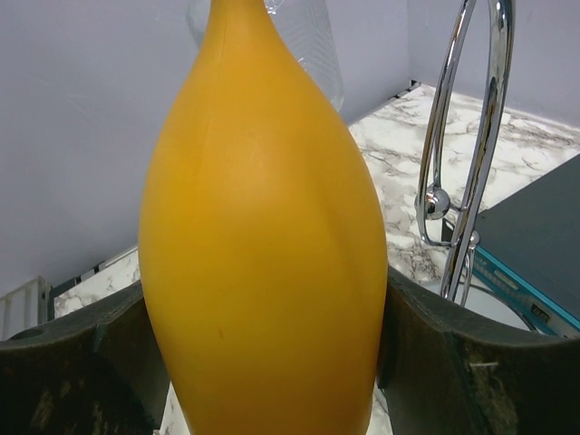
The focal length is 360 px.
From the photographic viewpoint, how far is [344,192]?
0.078 metres

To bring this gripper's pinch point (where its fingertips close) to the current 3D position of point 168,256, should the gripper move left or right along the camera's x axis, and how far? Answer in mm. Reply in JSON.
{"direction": "left", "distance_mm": 20}

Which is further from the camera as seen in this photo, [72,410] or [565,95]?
[565,95]

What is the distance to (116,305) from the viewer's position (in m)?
0.096

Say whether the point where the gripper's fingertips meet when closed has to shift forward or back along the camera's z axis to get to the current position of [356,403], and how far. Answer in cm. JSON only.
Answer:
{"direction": "back", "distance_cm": 5.7}

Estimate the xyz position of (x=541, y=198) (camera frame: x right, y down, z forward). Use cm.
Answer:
(25.1, -2.1, 35.4)

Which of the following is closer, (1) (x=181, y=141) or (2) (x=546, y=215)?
(1) (x=181, y=141)

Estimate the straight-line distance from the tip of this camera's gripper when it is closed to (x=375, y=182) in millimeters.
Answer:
378

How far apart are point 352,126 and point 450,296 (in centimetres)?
46.2

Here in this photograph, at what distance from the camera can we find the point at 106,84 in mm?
450

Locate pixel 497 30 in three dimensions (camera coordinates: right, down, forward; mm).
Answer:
(87, -81, 149)

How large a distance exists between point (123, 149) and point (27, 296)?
0.264 m

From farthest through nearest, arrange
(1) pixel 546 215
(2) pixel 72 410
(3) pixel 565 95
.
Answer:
(3) pixel 565 95
(1) pixel 546 215
(2) pixel 72 410

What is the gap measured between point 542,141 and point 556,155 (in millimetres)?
33

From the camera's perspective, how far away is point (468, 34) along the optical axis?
552 mm

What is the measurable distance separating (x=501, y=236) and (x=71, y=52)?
0.516 m

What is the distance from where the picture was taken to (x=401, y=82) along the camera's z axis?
69.9cm

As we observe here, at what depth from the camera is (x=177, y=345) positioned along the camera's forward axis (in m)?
0.080

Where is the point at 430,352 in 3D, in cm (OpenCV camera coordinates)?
(3.1, 3.0, 7.9)

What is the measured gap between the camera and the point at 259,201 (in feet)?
0.225

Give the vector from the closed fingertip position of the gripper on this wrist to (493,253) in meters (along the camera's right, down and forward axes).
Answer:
(0.191, 0.011, 0.177)

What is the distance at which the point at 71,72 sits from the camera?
0.426 metres

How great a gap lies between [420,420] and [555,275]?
0.926ft

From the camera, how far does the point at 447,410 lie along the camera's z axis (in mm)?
71

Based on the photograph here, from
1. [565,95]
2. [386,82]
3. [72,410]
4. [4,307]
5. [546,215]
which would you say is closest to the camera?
[72,410]

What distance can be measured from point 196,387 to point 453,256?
162 mm

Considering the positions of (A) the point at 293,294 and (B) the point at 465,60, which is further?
(B) the point at 465,60
